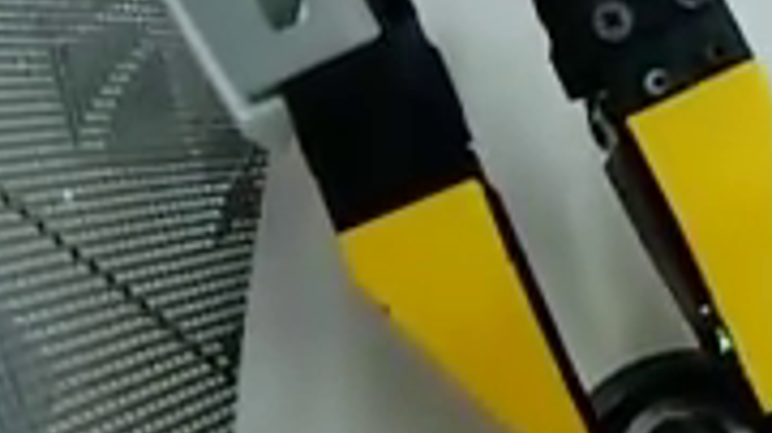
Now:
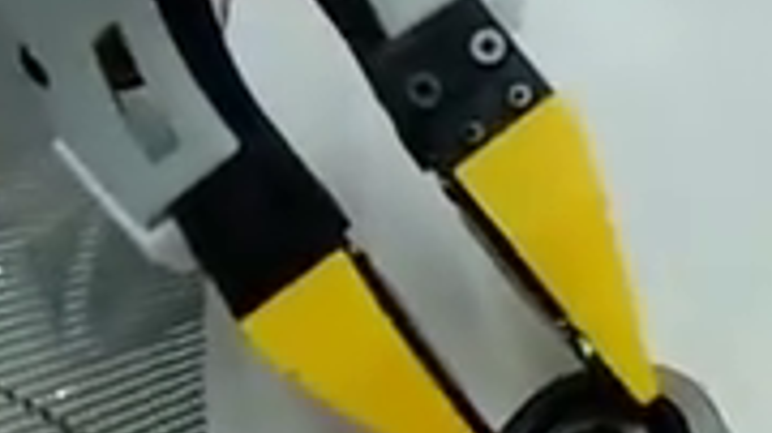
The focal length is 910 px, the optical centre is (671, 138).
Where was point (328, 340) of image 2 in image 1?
[437, 277]
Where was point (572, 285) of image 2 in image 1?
[728, 273]
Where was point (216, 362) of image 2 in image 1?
[272, 235]
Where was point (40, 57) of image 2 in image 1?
out of view
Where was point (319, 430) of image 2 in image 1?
[376, 341]
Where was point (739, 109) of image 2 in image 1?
out of view
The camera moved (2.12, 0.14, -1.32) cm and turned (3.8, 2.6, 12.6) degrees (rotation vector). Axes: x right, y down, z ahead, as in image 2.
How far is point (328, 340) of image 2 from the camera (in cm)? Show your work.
In image 1: (437, 277)
Lens distortion: too large to triangulate
Estimated depth ≈ 12.4 cm
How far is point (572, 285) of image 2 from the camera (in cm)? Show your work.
In image 1: (728, 273)
Lens distortion: small
Without the rotation = (728, 273) rotated by (-3.8, -2.6, -12.6) degrees = (722, 323)
Disparity in x = 722 - 572 = 150 px
Pixels from centre = 722 - 671 = 51 px
Depth = (focal length × move right - pixels from centre × move ahead) / disparity = (910 × 2.12 - 51 × (-1.32)) / 150 = (1929.2 - (-67.32)) / 150 = 1996.52 / 150 = 13.3 cm
